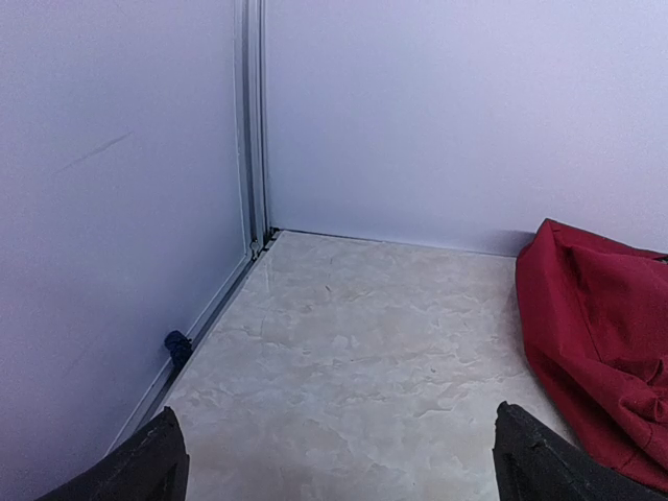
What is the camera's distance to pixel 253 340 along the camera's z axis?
314 millimetres

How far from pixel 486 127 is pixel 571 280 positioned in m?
0.208

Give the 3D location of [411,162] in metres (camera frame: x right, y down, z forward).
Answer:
(0.098, -0.113, 0.455)

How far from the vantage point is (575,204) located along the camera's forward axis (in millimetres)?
427

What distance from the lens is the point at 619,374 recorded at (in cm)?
18.8

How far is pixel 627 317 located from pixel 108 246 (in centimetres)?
45.5

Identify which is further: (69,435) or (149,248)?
(149,248)

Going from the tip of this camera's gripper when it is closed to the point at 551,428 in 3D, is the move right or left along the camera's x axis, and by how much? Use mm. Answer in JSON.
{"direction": "right", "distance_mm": 162}

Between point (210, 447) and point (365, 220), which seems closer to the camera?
point (210, 447)

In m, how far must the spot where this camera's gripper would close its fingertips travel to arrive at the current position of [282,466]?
0.148

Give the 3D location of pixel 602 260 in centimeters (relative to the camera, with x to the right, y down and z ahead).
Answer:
(28.4, 1.0, 32.0)

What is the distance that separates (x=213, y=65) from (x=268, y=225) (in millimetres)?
248

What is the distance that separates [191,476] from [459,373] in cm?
21.8

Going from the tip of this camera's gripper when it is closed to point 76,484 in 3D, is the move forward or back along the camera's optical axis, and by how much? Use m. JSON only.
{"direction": "back", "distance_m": 0.043}

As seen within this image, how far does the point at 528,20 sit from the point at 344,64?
235 millimetres

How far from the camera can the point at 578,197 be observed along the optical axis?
42.2 centimetres

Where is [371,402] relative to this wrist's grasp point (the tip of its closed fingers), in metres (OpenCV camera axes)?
(0.025, 0.061, 0.163)

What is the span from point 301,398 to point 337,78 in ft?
1.186

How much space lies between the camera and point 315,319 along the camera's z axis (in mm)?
341

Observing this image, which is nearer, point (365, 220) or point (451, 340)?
point (451, 340)

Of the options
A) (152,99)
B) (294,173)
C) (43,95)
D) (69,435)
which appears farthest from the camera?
(294,173)

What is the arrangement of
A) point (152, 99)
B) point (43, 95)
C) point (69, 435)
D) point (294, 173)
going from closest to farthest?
point (43, 95) < point (69, 435) < point (152, 99) < point (294, 173)

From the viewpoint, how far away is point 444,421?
9.43 inches

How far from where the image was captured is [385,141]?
17.67 inches

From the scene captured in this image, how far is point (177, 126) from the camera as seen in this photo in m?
0.320

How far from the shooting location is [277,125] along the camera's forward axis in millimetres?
468

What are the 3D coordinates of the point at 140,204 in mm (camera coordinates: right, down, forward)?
(-167, -41, 285)
